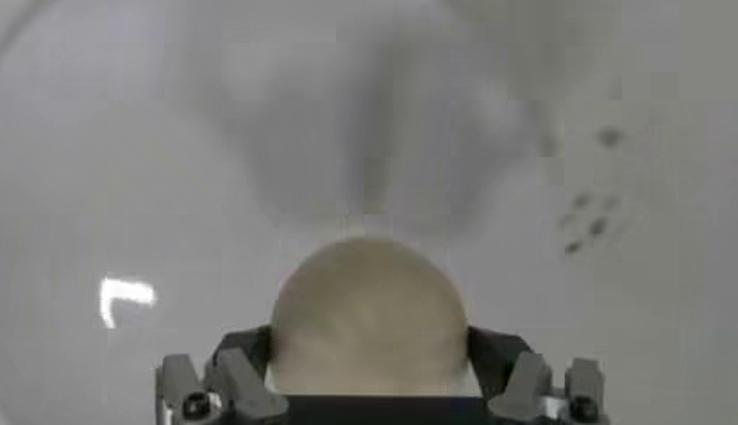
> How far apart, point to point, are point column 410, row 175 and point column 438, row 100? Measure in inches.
~1.8 inches
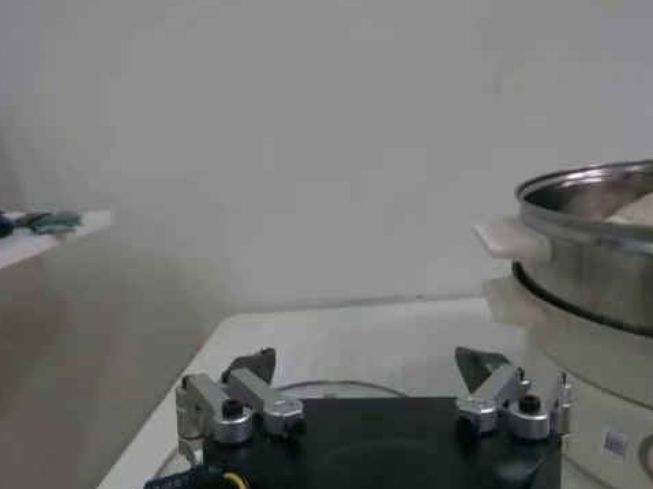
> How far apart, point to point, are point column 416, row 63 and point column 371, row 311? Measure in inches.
~14.9 inches
